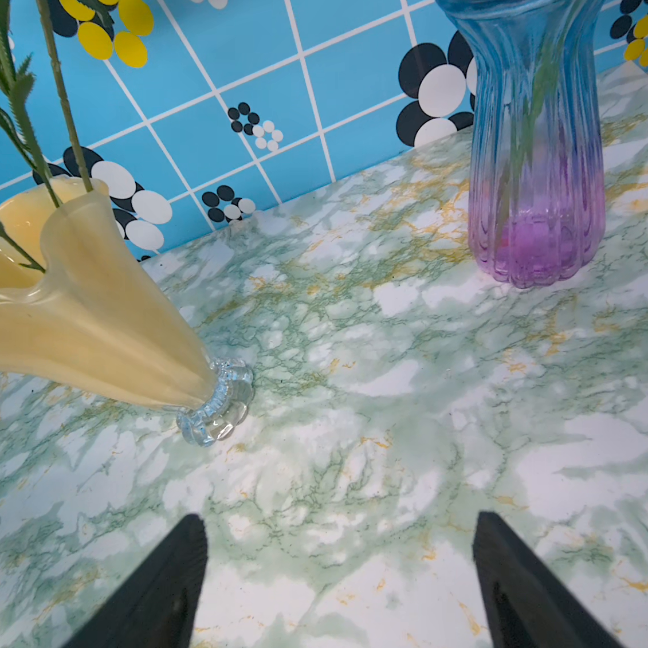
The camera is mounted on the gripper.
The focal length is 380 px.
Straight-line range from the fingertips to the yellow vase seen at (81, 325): 218 mm.
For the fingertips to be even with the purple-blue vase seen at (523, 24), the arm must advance 190 mm.
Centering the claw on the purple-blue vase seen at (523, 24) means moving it 102 mm right and 127 mm up.
